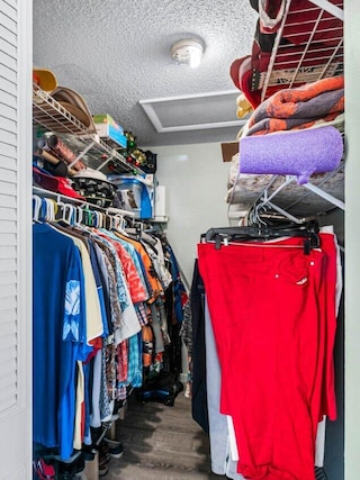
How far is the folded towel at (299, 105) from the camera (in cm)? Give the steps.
Endpoints: (244, 126), (344, 99)
Real span ≈ 25.4 cm
Span in pixels = √((344 − 244)² + (126 − 99)²) = 104 px
Focal length ≈ 340 px
Distance = focal length × real span ÷ span in pixels = 340 × 25.4 ÷ 104 = 83.0 cm
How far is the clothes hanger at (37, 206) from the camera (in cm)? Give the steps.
Endpoints: (37, 195), (37, 222)
Real span ≈ 12.0 cm
Span in pixels = 222 − 195 = 27 px
Distance = focal length × real span ÷ span in pixels = 340 × 12.0 ÷ 27 = 151.1 cm
